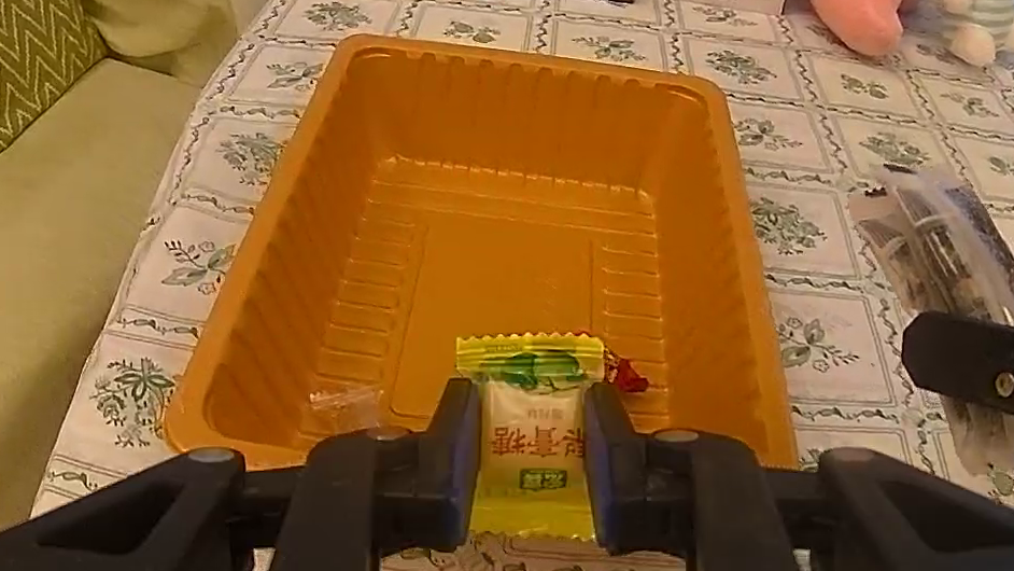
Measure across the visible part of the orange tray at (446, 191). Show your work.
Real size ≈ 22.1 cm
Edges: (237, 251), (758, 251)
Apparent size = 758 - 237 = 521 px
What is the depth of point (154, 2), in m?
1.057
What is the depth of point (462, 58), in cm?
43.8
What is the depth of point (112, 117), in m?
1.012
